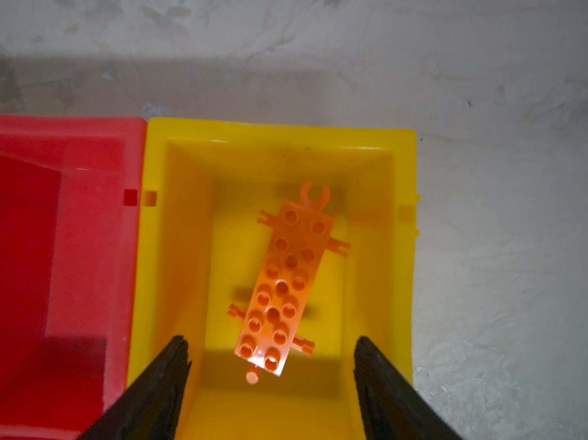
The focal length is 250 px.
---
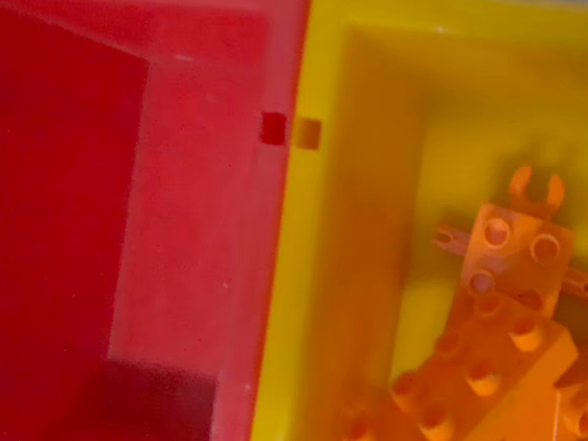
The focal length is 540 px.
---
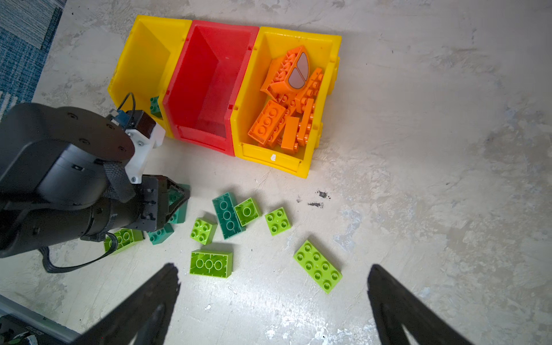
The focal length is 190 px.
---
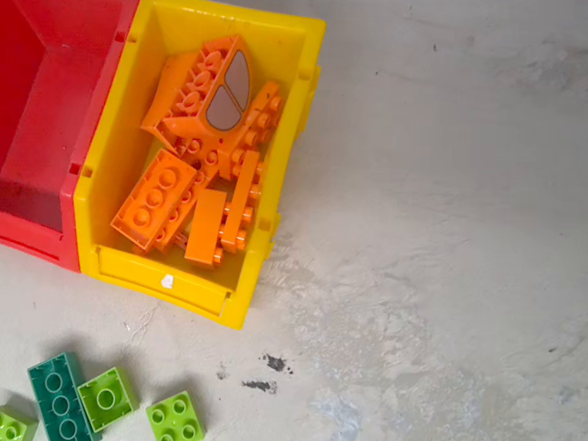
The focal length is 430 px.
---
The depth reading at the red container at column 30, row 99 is 337 mm.
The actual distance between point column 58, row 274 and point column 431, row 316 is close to 271 mm.
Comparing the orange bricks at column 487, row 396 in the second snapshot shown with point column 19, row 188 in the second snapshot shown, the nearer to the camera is the orange bricks at column 487, row 396 in the second snapshot shown.
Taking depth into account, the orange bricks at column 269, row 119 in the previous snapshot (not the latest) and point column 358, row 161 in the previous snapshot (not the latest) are 153 mm apart.
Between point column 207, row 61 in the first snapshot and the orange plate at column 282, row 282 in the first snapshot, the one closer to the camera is the orange plate at column 282, row 282 in the first snapshot.
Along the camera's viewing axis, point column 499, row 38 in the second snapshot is 107 mm out.
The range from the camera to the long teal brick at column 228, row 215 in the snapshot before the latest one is 316 mm.
